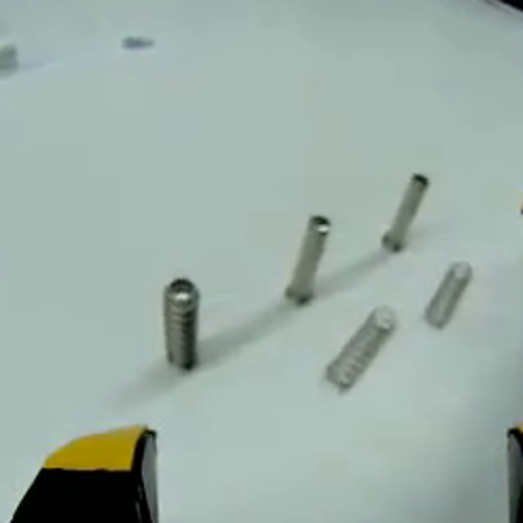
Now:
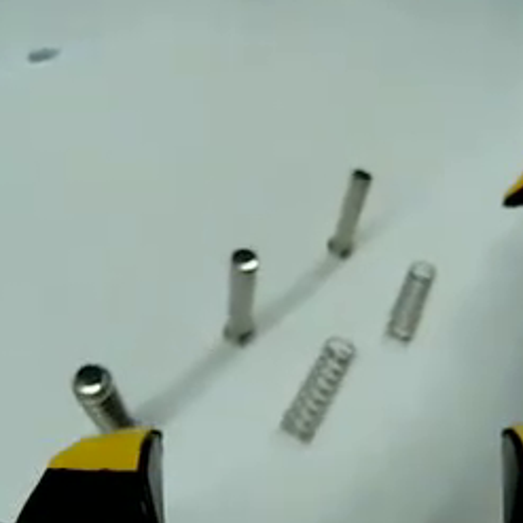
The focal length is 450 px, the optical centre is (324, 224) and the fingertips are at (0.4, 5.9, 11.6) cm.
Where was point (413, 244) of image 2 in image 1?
[457, 248]
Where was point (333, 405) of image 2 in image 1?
[372, 366]
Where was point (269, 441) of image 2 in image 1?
[313, 387]
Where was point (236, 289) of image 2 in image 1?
[306, 250]
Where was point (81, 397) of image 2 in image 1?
[169, 303]
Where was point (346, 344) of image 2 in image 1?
[390, 315]
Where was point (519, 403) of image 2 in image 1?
out of view
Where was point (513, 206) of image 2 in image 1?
out of view
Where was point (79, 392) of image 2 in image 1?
[169, 299]
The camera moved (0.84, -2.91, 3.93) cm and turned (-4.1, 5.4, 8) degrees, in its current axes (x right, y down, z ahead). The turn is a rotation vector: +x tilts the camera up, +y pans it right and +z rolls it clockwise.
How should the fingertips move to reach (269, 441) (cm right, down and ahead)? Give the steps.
Same point in image 1: (313, 387)
Lens distortion: too large to triangulate
Depth: about 18.3 cm
Right of the camera: about -2.4 cm
Down from the camera: about 9.7 cm
From the fingertips = (right, down, depth) - fingertips = (-2.4, 9.7, 18.3) - (0.4, 5.9, 11.6) = (-2.8, 3.8, 6.7) cm
Between the fingers? no
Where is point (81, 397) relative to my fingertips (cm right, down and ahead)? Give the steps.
Same point in image 1: (169, 303)
Lens distortion: too large to triangulate
Depth: about 12.8 cm
Right of the camera: about -8.2 cm
Down from the camera: about 5.8 cm
From the fingertips = (right, down, depth) - fingertips = (-8.2, 5.8, 12.8) - (0.4, 5.9, 11.6) = (-8.6, -0.1, 1.2) cm
Between the fingers? no
